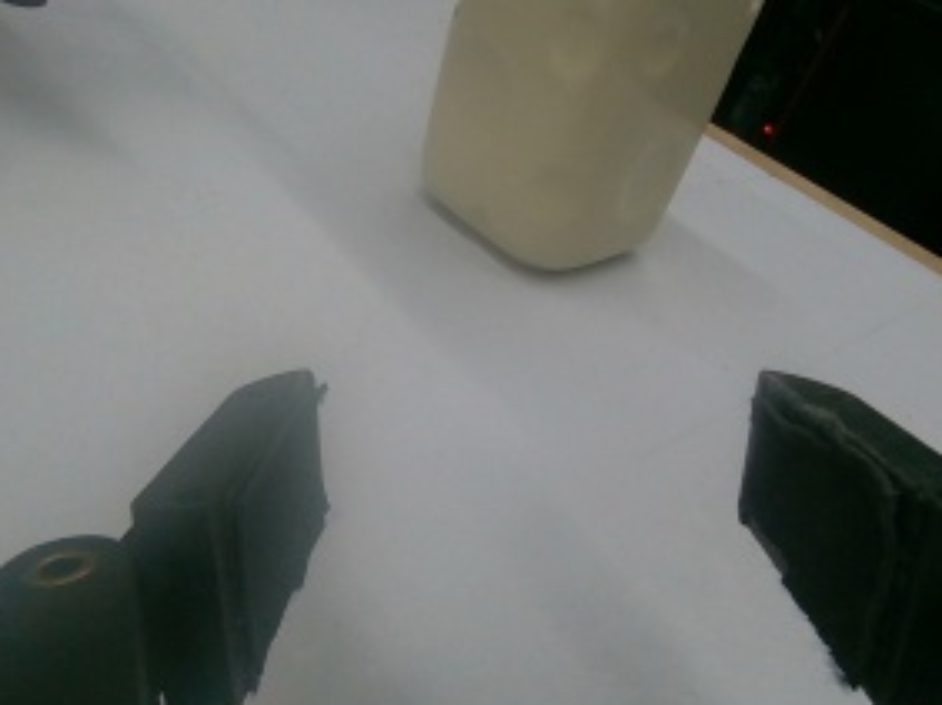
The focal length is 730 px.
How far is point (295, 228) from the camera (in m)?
0.249
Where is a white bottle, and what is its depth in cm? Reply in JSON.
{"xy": [582, 81], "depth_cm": 21.8}
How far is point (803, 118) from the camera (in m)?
1.792
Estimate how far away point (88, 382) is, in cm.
17.3
